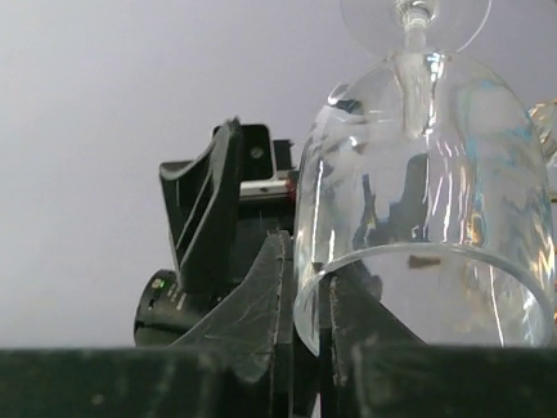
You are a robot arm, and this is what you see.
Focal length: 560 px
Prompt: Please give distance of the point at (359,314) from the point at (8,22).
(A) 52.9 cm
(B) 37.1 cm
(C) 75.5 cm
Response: C

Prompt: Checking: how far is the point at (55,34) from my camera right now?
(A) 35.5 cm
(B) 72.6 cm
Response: B

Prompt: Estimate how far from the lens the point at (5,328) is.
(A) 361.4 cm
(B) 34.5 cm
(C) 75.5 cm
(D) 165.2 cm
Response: C

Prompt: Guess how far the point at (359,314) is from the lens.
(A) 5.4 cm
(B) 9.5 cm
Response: B

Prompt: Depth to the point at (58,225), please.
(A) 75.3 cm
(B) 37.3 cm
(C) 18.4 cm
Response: A

